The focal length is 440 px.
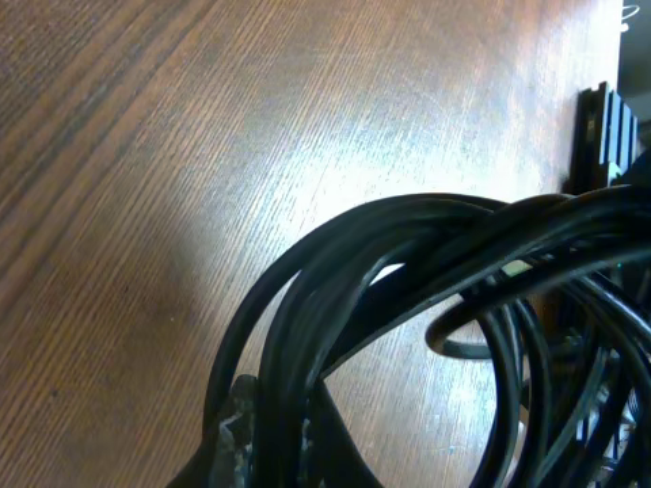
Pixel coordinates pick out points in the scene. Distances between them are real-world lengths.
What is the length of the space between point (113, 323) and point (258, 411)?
0.342 feet

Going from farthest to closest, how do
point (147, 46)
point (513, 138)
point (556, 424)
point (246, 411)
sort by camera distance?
point (513, 138)
point (147, 46)
point (556, 424)
point (246, 411)

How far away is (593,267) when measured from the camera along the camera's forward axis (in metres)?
0.103

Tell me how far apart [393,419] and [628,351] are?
0.140 metres

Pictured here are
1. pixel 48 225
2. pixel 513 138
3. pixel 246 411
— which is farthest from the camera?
pixel 513 138

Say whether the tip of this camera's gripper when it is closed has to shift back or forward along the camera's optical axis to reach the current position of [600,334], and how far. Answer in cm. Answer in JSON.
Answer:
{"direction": "forward", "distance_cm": 3.3}

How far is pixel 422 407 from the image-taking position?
251 millimetres

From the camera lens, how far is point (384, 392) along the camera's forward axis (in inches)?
9.32

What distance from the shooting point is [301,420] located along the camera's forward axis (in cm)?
8.5

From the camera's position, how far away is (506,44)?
1.247ft

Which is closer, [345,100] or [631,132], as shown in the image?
[345,100]

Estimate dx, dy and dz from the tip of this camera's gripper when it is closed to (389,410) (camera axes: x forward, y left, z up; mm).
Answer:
(142, -43, -54)

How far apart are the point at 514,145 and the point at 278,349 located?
32.6cm

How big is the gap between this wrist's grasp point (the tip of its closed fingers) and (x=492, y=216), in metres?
0.062

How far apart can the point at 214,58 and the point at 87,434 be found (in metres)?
0.174

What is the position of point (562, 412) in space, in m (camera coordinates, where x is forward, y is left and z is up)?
(0.134, -0.069, -0.050)

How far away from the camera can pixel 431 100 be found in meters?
0.306

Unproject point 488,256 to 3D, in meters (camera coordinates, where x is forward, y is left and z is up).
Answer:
(0.099, -0.035, -0.003)

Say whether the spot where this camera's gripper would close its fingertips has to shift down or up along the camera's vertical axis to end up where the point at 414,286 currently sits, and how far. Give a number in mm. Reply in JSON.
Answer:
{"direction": "up", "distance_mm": 24}

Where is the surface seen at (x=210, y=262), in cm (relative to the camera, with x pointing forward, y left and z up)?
(19.2, 5.1, -0.8)

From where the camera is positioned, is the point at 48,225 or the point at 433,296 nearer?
the point at 433,296

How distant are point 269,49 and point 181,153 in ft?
0.269

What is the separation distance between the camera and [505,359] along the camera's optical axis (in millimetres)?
118

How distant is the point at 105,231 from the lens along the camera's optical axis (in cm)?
16.8

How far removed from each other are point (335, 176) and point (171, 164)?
0.091 m

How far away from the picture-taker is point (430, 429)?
0.824ft

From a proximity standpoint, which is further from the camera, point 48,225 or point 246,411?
point 48,225
